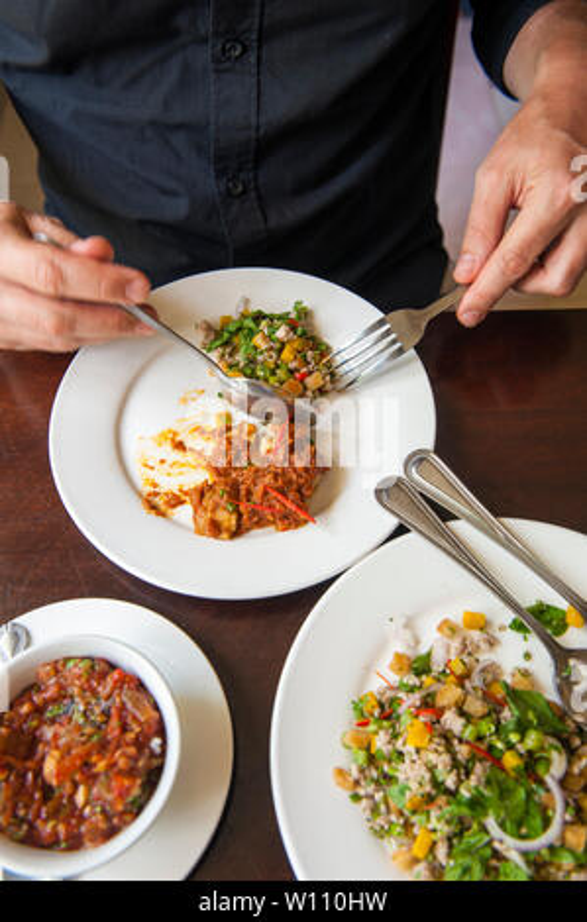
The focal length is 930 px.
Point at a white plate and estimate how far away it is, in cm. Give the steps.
Pixel: (152, 403)
Endpoints: (53, 458), (434, 426)
Apparent size = √((434 - 53)² + (458 - 426)²) = 382 px
Actual size ≈ 27.0 cm
Distance from the camera = focal length · actual size / apparent size = 930 · 27.0 / 382 = 65.7 cm
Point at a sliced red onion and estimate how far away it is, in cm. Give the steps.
Pixel: (546, 834)
Endpoints: (505, 844), (564, 805)
Apparent size = √((564 - 505)² + (844 - 805)²) = 71 px
Actual size ≈ 3.9 cm
Distance from the camera = focal length · actual size / apparent size = 930 · 3.9 / 71 = 51.1 cm
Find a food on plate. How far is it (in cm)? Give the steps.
Pixel: (232, 475)
Endpoints: (140, 469), (319, 479)
Apparent size = √((319 - 140)² + (479 - 469)²) = 179 px
Actual size ≈ 12.6 cm
Distance from the camera = focal length · actual size / apparent size = 930 · 12.6 / 179 = 65.5 cm
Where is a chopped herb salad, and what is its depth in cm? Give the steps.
Pixel: (271, 350)
Endpoints: (199, 324), (330, 369)
Apparent size = √((330 - 199)² + (369 - 324)²) = 139 px
Actual size ≈ 10.7 cm
Distance from the camera = focal length · actual size / apparent size = 930 · 10.7 / 139 = 71.6 cm
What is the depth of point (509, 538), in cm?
60.9
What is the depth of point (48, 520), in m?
0.651
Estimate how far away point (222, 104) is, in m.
0.710
